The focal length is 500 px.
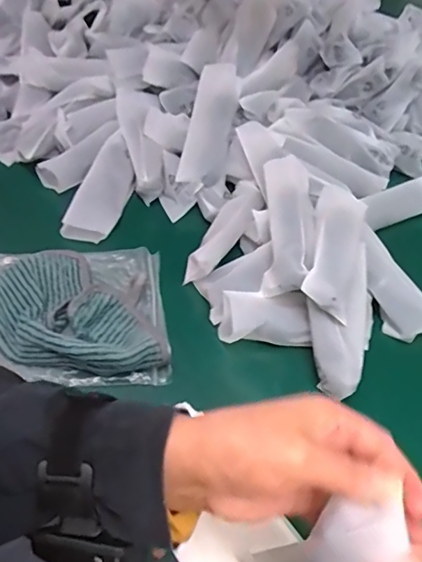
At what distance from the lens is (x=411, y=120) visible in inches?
24.77

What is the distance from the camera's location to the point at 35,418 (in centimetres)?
29.5

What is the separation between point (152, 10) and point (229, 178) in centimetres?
27.1

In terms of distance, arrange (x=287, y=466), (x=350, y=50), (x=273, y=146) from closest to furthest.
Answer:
(x=287, y=466), (x=273, y=146), (x=350, y=50)

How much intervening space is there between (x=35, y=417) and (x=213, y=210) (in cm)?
31.3

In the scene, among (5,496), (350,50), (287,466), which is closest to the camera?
(287,466)

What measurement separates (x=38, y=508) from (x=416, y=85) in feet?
2.130

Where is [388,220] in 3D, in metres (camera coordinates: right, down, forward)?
(0.201, -0.068, 0.562)

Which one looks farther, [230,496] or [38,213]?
[38,213]

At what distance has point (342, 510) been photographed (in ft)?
0.848

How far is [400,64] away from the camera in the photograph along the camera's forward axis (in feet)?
2.160

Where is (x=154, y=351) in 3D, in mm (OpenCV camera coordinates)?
(-50, 62, 443)

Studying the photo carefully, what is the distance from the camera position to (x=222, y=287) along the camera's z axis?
19.02 inches

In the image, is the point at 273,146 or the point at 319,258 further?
the point at 273,146

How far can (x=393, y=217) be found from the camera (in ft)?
1.844

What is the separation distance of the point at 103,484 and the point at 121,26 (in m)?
0.584

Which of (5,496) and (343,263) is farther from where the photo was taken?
(343,263)

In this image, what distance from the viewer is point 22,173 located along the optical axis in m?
0.600

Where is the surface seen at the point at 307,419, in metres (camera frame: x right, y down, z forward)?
(0.051, 0.073, 0.265)

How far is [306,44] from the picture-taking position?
2.068 feet

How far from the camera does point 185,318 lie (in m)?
0.565

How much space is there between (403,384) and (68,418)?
1.054 ft

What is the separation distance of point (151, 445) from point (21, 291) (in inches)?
10.81
